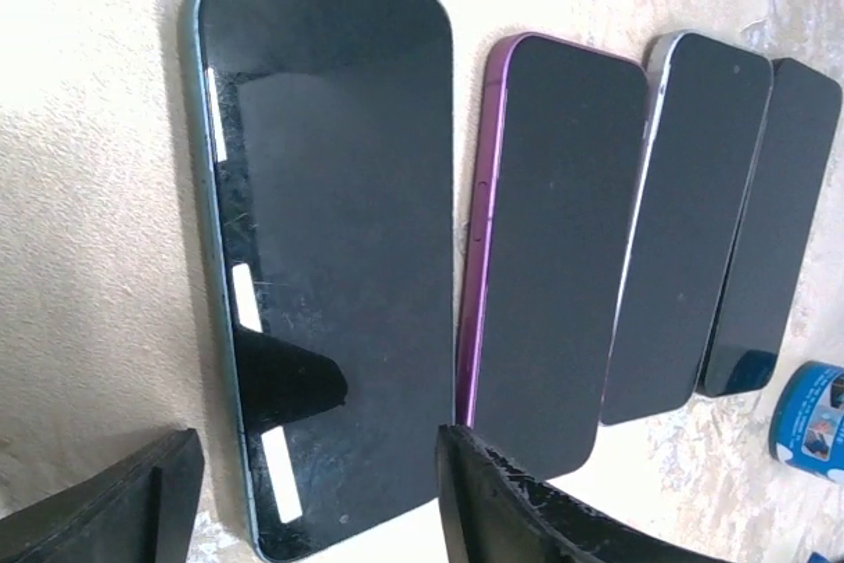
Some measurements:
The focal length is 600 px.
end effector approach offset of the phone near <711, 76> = 5.1 inches
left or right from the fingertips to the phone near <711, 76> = right
